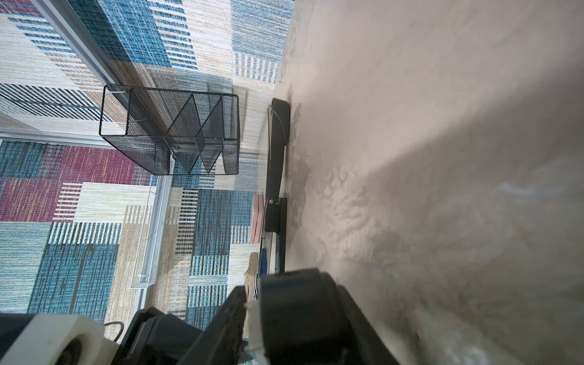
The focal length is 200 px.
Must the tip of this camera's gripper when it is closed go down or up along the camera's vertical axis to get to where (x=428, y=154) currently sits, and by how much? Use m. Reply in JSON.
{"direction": "up", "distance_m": 0.059}

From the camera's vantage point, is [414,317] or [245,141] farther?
[245,141]

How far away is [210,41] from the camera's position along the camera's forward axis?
17.14 inches

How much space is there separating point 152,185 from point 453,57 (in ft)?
3.21

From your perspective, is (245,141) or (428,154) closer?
(428,154)

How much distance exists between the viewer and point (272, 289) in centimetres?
8.1

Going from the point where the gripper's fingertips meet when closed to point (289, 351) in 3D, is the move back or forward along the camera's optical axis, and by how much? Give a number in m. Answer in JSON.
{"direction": "back", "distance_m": 0.022}

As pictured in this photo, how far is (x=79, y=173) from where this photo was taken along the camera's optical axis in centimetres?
78.4

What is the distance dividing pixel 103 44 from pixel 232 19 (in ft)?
0.96

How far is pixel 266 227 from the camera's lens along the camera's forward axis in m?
0.30

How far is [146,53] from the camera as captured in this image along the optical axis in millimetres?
464

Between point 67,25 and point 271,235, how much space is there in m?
0.48

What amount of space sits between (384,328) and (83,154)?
111.4 cm

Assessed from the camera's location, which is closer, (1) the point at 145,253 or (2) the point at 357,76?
(2) the point at 357,76

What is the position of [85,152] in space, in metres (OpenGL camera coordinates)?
(-0.799, 0.100, -0.805)

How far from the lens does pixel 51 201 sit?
0.74m

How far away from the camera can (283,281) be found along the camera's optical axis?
3.32 inches

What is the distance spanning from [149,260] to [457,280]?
89.8 cm

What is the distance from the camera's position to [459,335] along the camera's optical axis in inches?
2.47

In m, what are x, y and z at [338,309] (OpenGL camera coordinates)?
(0.018, -0.045, -0.076)

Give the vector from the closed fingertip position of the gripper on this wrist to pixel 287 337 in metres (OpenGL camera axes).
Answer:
(0.001, -0.002, 0.022)

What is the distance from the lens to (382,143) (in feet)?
0.33

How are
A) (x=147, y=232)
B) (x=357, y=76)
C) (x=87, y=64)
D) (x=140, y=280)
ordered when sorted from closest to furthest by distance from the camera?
(x=357, y=76) → (x=87, y=64) → (x=140, y=280) → (x=147, y=232)

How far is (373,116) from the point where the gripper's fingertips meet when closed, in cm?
9.5

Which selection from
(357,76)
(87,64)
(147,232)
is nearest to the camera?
(357,76)

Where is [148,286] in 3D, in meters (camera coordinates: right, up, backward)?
(-0.482, -0.343, -0.704)

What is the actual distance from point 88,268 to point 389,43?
3.389 feet
